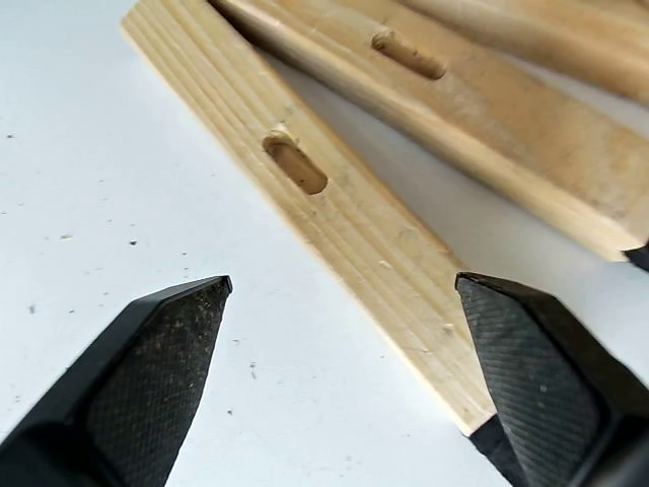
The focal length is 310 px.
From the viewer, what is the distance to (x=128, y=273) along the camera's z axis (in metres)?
0.144

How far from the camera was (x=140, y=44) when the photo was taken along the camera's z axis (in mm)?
165

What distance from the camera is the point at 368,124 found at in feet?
0.479

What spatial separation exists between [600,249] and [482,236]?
42 mm

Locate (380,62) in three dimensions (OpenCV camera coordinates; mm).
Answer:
(20, -85, 130)

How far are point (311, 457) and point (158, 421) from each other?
0.072 metres

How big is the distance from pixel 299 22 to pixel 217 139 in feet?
0.213

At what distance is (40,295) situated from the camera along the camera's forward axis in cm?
14.5

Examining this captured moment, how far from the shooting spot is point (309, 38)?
139 mm

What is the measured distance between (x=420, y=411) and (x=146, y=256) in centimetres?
13.7

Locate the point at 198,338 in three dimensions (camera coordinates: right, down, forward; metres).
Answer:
(-0.035, 0.020, 0.079)

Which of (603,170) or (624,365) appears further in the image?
(603,170)

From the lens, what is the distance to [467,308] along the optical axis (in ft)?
0.297

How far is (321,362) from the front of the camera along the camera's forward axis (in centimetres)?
12.4

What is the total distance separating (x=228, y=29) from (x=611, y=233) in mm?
190

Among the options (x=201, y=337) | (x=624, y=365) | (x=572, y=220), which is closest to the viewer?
(x=624, y=365)

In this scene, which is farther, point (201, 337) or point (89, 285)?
point (89, 285)

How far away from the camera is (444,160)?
0.137 metres

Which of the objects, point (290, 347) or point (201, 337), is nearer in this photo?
point (201, 337)

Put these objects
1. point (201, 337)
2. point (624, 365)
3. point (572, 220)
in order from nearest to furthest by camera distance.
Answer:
1. point (624, 365)
2. point (201, 337)
3. point (572, 220)

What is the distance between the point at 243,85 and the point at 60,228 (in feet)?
0.379

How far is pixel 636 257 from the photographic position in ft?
0.362

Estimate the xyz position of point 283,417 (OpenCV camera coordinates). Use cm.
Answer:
(-1.9, 6.1, 12.1)
